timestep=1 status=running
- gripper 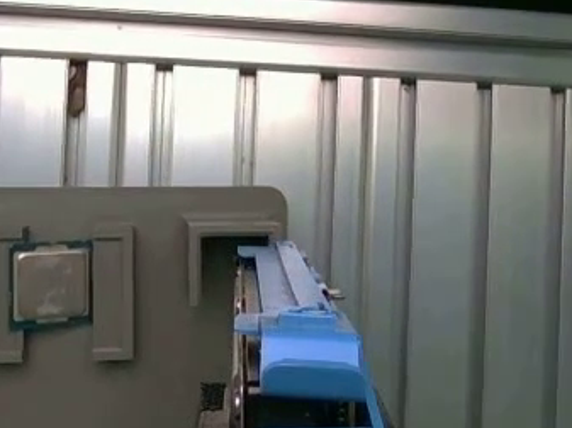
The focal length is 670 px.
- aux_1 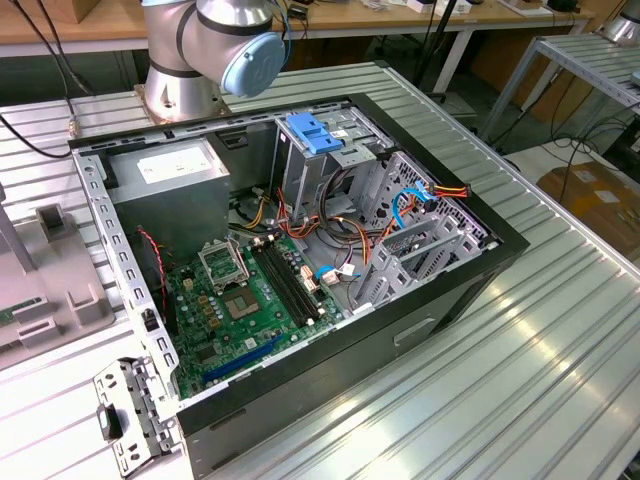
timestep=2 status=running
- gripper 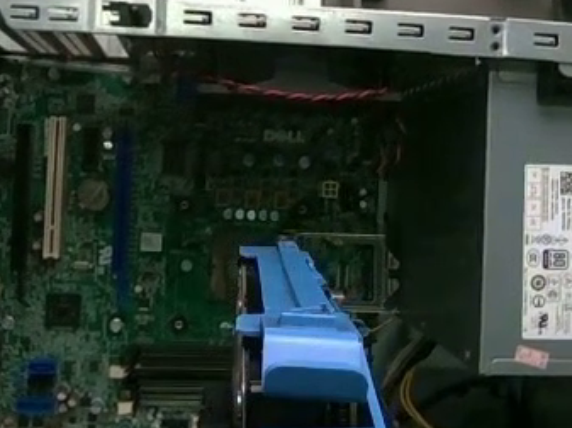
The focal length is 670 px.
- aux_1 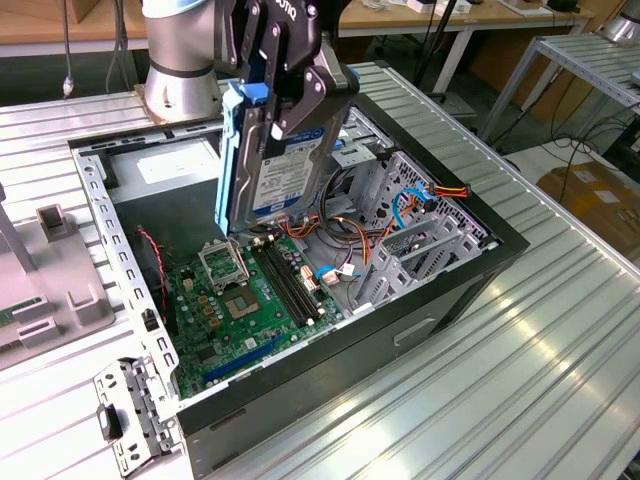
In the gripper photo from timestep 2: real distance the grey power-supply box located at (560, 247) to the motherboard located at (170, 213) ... 22.6 cm
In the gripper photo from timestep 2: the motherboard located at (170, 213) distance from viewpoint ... 42.0 cm
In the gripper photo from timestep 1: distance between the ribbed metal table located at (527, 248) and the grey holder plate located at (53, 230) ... 23.2 cm
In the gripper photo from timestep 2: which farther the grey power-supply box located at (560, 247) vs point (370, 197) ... Point (370, 197)
